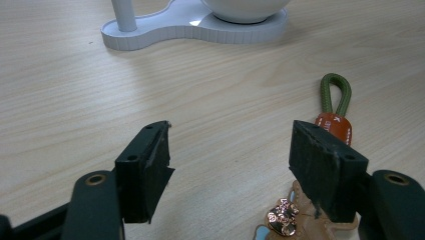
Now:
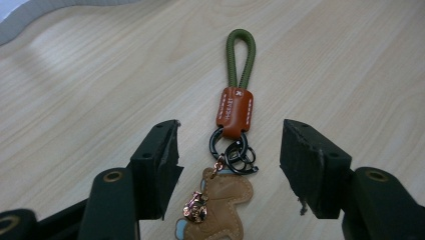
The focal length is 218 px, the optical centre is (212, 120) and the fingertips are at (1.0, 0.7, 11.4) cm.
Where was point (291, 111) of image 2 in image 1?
[396, 154]
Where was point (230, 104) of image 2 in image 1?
[327, 126]
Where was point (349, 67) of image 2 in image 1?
out of view
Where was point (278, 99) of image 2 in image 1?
[378, 140]
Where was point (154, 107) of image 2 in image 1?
[245, 115]
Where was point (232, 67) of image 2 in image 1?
[327, 100]
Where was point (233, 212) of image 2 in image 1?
[330, 237]
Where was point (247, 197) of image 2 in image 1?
[350, 226]
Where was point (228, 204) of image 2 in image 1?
[324, 226]
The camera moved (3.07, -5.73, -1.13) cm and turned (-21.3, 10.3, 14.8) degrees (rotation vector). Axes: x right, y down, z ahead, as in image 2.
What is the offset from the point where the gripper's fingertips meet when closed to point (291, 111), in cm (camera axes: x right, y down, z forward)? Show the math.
Match in image 1: (396, 154)
Lens distortion: small
Without the rotation = (396, 154) rotated by (21.3, -10.3, -14.8) degrees = (336, 33)
Shift in y = 33 - 111 = -78 px
Pixels from centre = 33 - 120 = -87 px
Depth = (focal length * move down - pixels from centre * move ahead) / shift = (218 * (-5.73) - (-87) * (-1.13)) / (-78) = (-1249.14 - 98.31) / (-78) = -1347.45 / (-78) = 17.3 cm
Right of the camera = (x - centre x) * depth / focal length = (291 - 212) * 17.3 / 218 = 6.3 cm
Down from the camera = (y - centre y) * depth / focal length = (111 - 120) * 17.3 / 218 = -0.7 cm
From the fingertips = (right, down, depth) - fingertips = (6.3, -0.7, 17.3) - (1.0, 0.7, 11.4) = (5.3, -1.4, 5.9) cm
Between the fingers? no
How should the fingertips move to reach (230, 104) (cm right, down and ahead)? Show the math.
Match in image 1: (327, 126)
Lens distortion: small
Without the rotation = (327, 126) rotated by (21.3, -10.3, -14.8) degrees = (275, 19)
Shift in y = 19 - 104 = -85 px
Pixels from centre = 19 - 120 = -101 px
Depth = (focal length * move down - pixels from centre * move ahead) / shift = (218 * (-5.73) - (-101) * (-1.13)) / (-85) = (-1249.14 - 114.13) / (-85) = -1363.27 / (-85) = 16.0 cm
Right of the camera = (x - centre x) * depth / focal length = (230 - 212) * 16.0 / 218 = 1.3 cm
Down from the camera = (y - centre y) * depth / focal length = (104 - 120) * 16.0 / 218 = -1.2 cm
From the fingertips = (right, down, depth) - fingertips = (1.3, -1.2, 16.0) - (1.0, 0.7, 11.4) = (0.3, -1.9, 4.6) cm
Between the fingers? no
